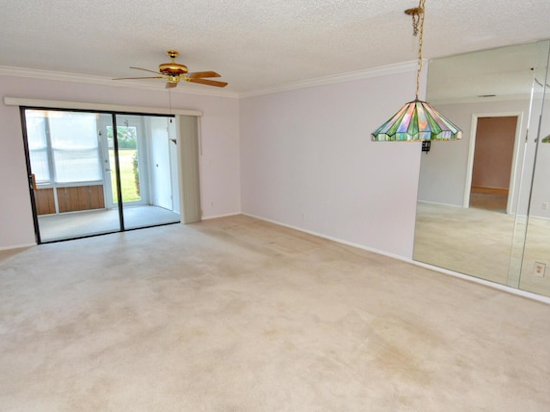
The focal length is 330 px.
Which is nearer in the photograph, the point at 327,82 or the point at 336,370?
the point at 336,370

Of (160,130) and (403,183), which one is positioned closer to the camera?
(403,183)

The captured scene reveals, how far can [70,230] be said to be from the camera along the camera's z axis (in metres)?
5.47

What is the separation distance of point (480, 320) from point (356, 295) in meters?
1.04

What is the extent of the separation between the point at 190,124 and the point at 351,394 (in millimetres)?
5111

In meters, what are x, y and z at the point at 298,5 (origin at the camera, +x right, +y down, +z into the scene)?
(0.16, -1.41, 2.28)

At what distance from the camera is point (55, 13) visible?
2.47 m

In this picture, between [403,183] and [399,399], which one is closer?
[399,399]

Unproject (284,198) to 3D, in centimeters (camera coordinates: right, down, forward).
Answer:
(17, -13, 581)

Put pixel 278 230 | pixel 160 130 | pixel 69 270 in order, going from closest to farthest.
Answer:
pixel 69 270 < pixel 278 230 < pixel 160 130

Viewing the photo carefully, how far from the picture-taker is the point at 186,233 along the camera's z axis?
537cm

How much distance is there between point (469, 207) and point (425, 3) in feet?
8.30

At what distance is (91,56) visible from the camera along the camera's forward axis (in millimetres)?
3650

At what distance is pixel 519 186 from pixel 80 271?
4837 mm

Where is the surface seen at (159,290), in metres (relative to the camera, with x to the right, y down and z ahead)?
(-1.16, 0.85, 3.28)

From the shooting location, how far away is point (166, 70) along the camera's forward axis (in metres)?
3.21

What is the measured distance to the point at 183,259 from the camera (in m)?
4.17

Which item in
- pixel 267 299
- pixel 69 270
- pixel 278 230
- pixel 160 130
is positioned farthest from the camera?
pixel 160 130

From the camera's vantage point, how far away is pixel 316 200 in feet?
17.2

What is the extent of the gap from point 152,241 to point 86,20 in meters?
3.10

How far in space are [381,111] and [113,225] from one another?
191 inches

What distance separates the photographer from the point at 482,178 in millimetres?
3684

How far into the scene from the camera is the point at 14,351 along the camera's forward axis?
7.59 feet
